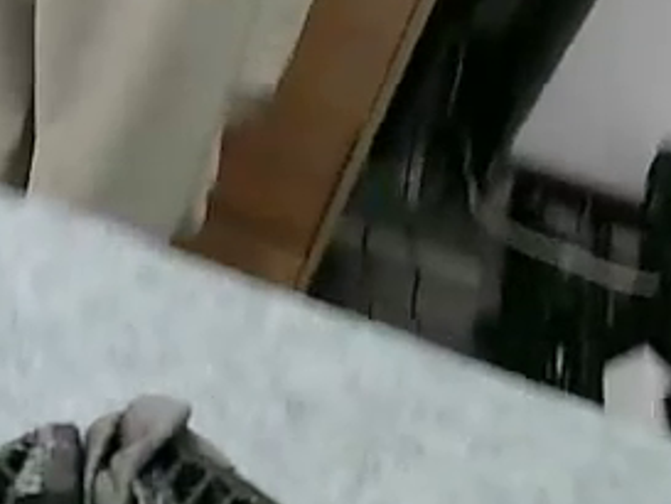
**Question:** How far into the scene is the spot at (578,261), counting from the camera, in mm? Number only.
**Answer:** 1555

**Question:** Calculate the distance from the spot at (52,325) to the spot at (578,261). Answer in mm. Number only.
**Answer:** 1080

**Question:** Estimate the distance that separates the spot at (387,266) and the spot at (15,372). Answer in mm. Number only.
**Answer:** 1126

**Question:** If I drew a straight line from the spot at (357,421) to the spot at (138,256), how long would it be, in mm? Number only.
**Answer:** 158

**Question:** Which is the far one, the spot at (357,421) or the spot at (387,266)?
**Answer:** spot at (387,266)

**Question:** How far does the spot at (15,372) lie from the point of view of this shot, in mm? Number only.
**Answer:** 550

